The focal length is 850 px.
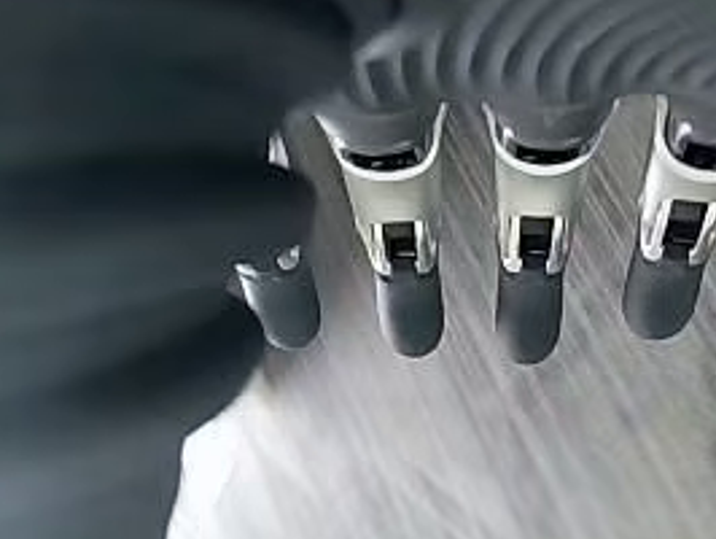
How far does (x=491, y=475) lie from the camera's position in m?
1.04

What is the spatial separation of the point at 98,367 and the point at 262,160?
0.066 feet

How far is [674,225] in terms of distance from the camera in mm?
153

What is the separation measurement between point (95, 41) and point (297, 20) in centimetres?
1.5

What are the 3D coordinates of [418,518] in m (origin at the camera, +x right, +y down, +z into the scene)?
(0.086, 0.359, 1.191)

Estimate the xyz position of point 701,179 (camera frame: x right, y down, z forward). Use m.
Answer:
(0.056, -0.015, 0.138)

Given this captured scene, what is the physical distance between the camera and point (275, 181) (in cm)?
7.0

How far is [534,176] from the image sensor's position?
0.14m

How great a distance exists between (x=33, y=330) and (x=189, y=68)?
0.02 metres

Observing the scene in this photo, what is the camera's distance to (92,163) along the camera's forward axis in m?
0.06

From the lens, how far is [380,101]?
89mm

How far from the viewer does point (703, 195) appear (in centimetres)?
14.3

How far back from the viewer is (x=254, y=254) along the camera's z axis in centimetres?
7.0

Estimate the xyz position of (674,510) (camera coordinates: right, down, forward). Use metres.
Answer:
(0.308, 0.230, 0.770)

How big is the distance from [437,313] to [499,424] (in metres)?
0.91

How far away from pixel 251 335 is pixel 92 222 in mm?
22

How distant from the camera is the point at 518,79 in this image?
0.297 ft
